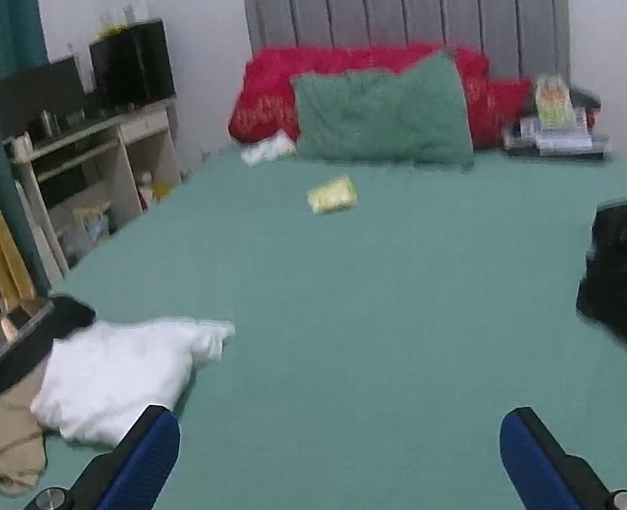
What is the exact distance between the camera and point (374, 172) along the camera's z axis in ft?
3.974

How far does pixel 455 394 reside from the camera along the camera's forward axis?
470 mm

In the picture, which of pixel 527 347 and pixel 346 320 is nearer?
pixel 527 347

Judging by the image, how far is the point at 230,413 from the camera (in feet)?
1.629

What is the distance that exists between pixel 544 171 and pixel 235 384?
103.8cm

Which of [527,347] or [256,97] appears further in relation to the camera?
[256,97]

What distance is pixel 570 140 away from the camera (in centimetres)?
116.2

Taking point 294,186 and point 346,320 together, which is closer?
point 346,320

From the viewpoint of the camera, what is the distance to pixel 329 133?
1.382 m

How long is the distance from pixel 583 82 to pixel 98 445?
2.209 meters

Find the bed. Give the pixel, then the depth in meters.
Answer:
[344,322], 0.629 meters

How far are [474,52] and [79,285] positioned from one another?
1488 millimetres

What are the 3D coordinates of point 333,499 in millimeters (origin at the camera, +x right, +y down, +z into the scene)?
(17, 241, 372)

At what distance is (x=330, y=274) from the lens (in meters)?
0.752

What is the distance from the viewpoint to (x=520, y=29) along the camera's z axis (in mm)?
1530

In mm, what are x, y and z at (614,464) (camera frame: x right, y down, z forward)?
(322, 217, 331)

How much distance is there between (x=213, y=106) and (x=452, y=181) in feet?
4.975

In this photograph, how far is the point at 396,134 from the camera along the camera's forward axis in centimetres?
123.8
